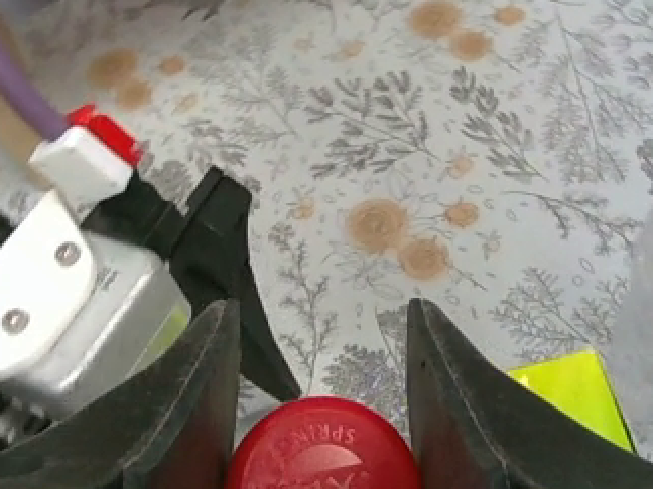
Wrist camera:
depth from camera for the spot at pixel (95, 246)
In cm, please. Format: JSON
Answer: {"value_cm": 19.8}
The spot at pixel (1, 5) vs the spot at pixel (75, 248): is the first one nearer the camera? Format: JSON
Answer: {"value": false}
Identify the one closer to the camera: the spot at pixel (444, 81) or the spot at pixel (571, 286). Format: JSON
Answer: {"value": "spot at pixel (571, 286)"}
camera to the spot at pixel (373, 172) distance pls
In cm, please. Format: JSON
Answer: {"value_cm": 53.7}
